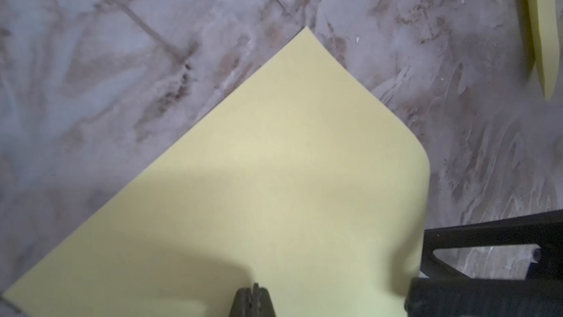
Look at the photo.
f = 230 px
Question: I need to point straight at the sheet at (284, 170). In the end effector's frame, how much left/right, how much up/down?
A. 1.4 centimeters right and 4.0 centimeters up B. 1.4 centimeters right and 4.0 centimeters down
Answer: A

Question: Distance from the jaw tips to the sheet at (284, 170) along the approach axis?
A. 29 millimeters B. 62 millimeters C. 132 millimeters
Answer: A

